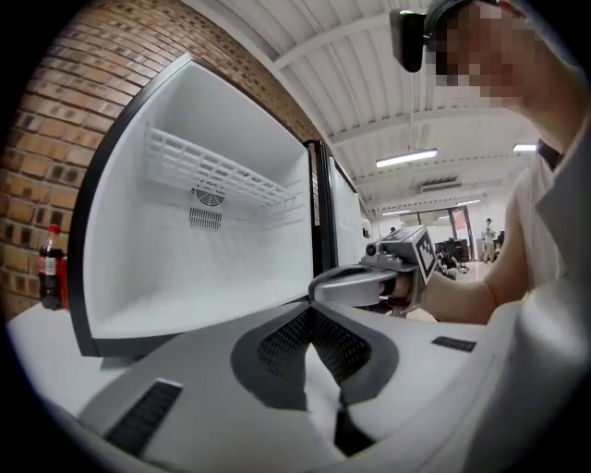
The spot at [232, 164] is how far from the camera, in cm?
24.7 centimetres

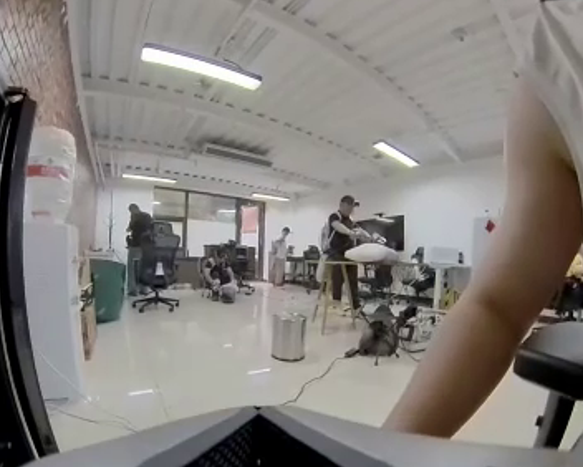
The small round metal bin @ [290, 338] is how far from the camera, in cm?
175.3 centimetres

